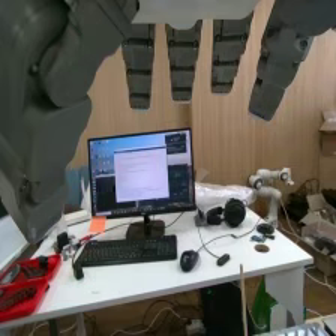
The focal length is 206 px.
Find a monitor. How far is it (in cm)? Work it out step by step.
Pixel: (141, 174)
Opposite edges: (90, 186), (194, 180)
Span in the image = √((194 - 90)² + (186 - 180)²) = 104 px
True span ≈ 53.4 cm
Distance from the camera = focal length · true span / span in the image = 206 · 53.4 / 104 = 105.8 cm
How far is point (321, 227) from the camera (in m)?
1.995
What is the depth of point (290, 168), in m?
2.862
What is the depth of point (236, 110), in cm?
263.6
